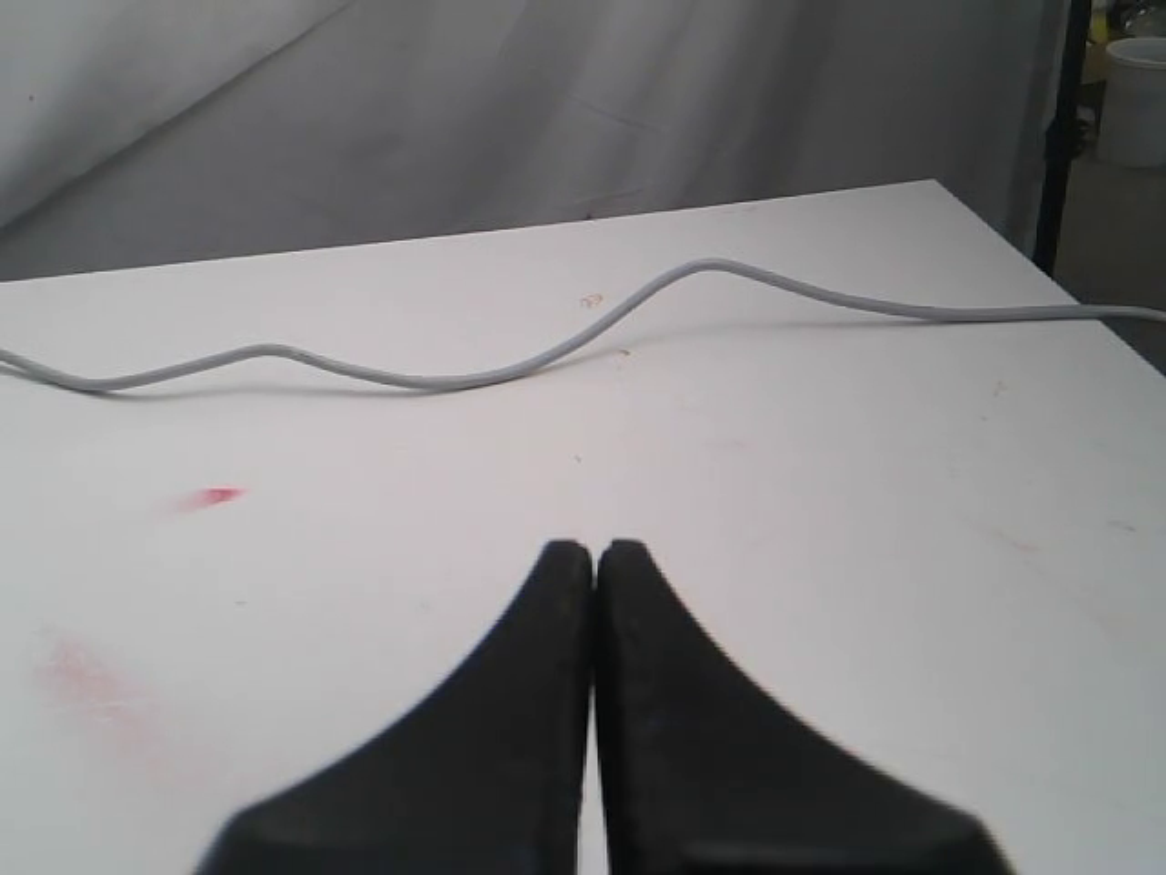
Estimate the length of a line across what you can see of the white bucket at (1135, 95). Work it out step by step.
Actual size ~ 39.3 cm
Edge pixels: (1132, 39), (1132, 166)
Size in the image = 166 - 39 = 127 px
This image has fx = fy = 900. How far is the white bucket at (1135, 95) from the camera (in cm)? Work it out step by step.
Distance = focal length * actual size / size in the image = 900 * 39.3 / 127 = 278.5 cm
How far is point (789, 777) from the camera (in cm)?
6.3
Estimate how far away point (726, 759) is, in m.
0.066
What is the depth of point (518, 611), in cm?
9.5
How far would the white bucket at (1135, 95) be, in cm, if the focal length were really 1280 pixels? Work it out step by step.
Distance = focal length * actual size / size in the image = 1280 * 39.3 / 127 = 396.1 cm
